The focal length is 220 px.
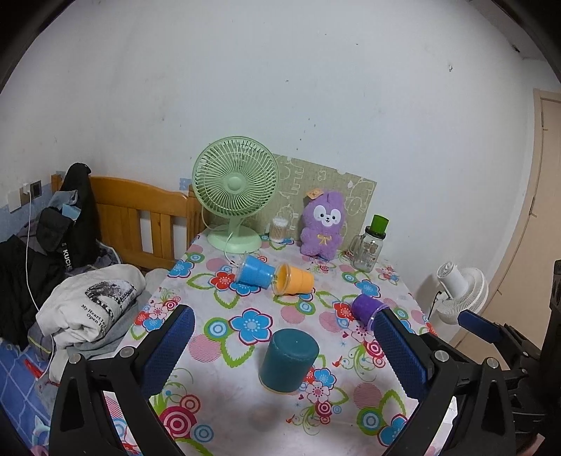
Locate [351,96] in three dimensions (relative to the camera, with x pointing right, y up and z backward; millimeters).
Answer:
(234, 498, -569)

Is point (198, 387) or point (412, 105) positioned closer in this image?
point (198, 387)

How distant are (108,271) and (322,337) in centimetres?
68.5

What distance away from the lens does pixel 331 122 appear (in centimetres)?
61.6

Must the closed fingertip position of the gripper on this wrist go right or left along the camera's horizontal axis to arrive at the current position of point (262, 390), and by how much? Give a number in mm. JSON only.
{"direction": "left", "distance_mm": 29}

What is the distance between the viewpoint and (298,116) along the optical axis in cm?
60.9

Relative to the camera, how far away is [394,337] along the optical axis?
0.08 metres

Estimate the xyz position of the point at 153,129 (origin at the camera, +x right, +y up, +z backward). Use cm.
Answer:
(-46.9, 42.1, -60.4)

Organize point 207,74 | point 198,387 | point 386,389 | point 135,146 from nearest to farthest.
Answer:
point 198,387, point 386,389, point 207,74, point 135,146

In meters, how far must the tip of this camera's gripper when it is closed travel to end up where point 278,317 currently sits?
0.32

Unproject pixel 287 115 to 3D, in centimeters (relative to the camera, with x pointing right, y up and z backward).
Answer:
(1.8, 41.8, -60.8)

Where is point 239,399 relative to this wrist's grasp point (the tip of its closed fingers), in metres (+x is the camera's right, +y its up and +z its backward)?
(-0.062, -0.192, -0.124)

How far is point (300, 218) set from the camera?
30.20 inches

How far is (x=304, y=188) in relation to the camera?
719 millimetres

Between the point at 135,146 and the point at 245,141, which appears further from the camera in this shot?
the point at 135,146

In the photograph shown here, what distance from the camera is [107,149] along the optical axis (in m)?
0.61

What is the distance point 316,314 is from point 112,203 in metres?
0.88

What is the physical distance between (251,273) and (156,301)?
220 millimetres

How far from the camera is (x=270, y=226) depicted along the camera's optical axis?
74.9 centimetres

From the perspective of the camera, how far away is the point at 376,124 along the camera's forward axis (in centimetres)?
61.0

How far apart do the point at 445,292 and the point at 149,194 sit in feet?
4.18

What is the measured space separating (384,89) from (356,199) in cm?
43.1

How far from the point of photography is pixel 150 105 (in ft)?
1.83

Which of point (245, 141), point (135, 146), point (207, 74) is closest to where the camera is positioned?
point (245, 141)

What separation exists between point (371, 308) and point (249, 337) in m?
0.26

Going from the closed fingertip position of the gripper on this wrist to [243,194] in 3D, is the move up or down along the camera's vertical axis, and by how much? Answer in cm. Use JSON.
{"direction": "up", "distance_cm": 15.8}

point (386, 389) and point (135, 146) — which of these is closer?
point (386, 389)
